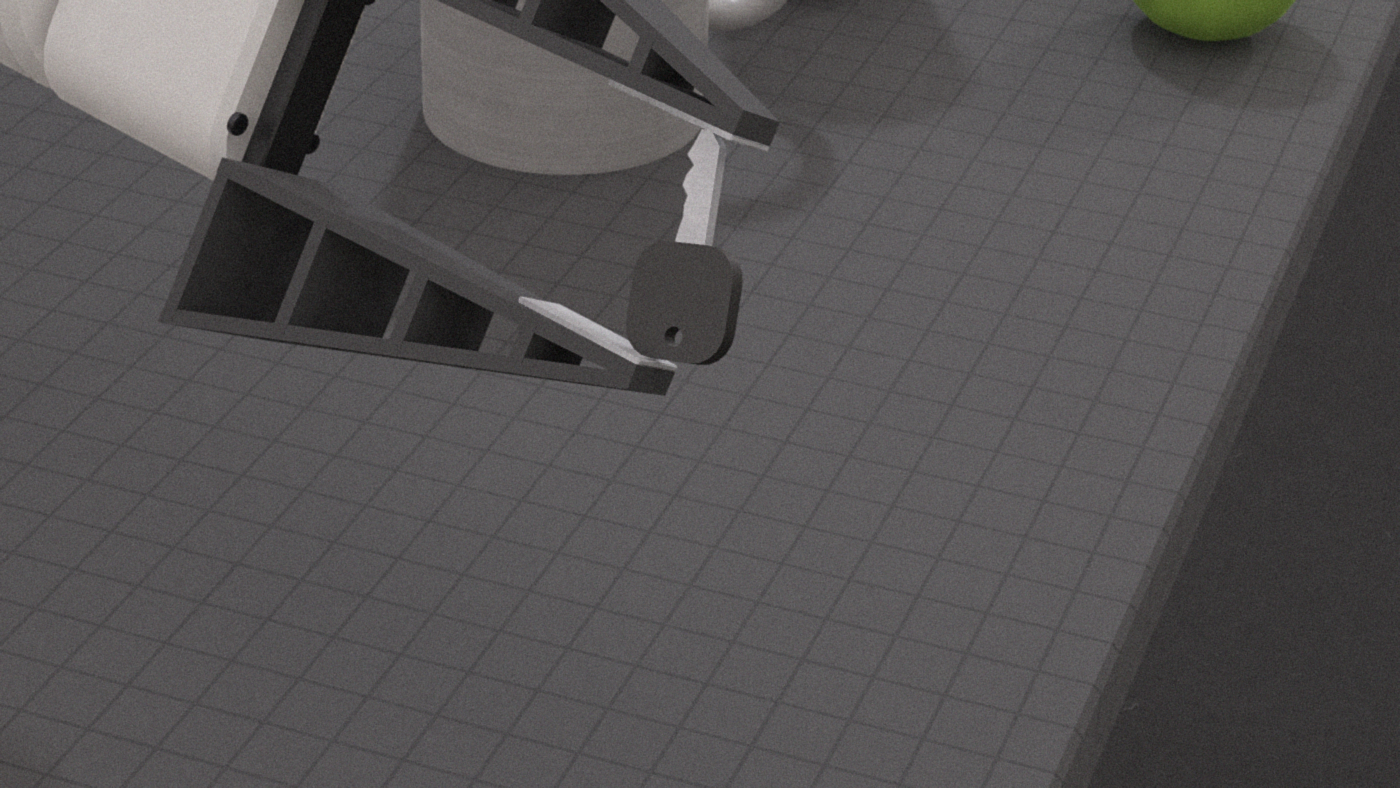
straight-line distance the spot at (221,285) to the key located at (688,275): 11.1 cm
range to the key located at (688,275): 55.8 cm
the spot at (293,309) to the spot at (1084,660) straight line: 19.9 cm
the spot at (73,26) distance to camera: 63.1 cm
